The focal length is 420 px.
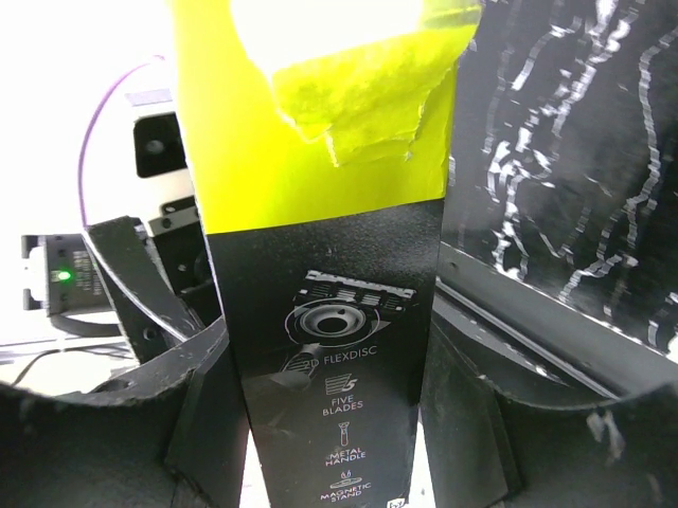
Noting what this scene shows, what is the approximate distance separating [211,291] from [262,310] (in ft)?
0.520

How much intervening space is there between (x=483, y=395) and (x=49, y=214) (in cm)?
77.0

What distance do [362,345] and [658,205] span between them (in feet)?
0.562

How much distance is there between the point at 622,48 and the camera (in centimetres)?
20.2

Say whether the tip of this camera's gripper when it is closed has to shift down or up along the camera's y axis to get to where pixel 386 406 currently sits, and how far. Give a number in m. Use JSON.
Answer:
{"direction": "down", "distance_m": 0.023}

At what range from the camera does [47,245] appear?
0.261m

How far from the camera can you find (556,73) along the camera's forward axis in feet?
0.776

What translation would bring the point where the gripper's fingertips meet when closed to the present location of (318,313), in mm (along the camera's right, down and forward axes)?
(-4, -6, -52)

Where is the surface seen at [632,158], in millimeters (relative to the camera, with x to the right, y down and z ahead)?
(141, -49, 200)

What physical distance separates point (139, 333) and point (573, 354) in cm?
24.0

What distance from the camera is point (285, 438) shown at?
0.116 meters

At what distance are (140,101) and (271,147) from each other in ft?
0.592

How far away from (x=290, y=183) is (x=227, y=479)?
0.232 feet

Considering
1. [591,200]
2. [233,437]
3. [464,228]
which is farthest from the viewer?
[464,228]

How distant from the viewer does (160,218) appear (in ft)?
0.752

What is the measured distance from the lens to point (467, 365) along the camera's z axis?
8.8 cm

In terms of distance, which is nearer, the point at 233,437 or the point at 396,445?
the point at 233,437

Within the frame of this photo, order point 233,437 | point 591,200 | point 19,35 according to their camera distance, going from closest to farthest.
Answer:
point 233,437 → point 591,200 → point 19,35

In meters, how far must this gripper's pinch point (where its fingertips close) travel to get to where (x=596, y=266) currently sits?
0.154

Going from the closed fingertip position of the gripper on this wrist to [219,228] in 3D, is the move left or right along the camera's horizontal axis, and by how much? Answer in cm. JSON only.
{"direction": "left", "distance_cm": 2.3}

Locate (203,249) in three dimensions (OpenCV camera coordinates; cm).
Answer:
(-8.3, -0.6, 24.8)

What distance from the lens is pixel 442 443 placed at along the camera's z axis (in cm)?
10.4

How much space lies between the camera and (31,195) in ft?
2.091

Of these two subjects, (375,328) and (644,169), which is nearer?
(375,328)

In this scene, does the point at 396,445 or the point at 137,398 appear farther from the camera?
the point at 396,445

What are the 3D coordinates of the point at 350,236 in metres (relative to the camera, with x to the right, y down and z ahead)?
(0.001, -0.005, 0.089)

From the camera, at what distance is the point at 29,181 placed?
630 mm
